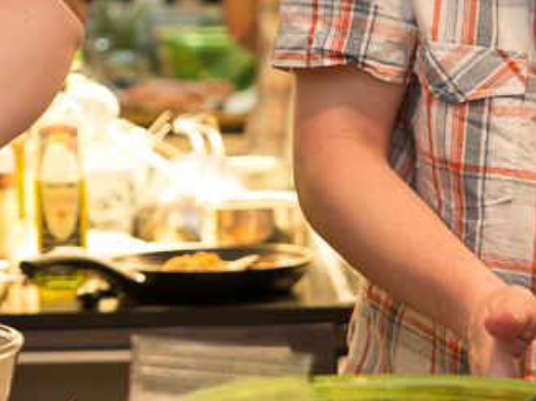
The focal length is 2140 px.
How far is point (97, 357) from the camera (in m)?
2.27
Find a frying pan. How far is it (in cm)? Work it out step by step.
Position in the image: (180, 280)
Edge pixels: (22, 267), (308, 267)
Span in the image = 308 - 22 = 286 px
Physical span ~ 30.6 cm
Depth = focal length * physical span / span in the image = 2140 * 30.6 / 286 = 229.0 cm
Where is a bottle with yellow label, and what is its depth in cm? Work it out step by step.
Position in the image: (60, 189)
Edge pixels: (60, 94), (60, 290)
Span in the image = 290 - 94 = 196 px
Physical span ~ 23.0 cm
Depth = focal length * physical span / span in the image = 2140 * 23.0 / 196 = 251.1 cm
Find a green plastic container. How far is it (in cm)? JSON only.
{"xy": [380, 396], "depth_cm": 135.5}
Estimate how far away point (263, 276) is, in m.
2.29
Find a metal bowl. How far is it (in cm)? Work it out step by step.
Position in the image: (254, 219)
Edge pixels: (201, 217), (308, 224)
Span in the image = sqrt((308 - 201)**2 + (224 - 217)**2) = 107 px
Physical span ~ 12.7 cm
Depth = focal length * physical span / span in the image = 2140 * 12.7 / 107 = 254.0 cm
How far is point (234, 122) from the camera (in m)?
2.78
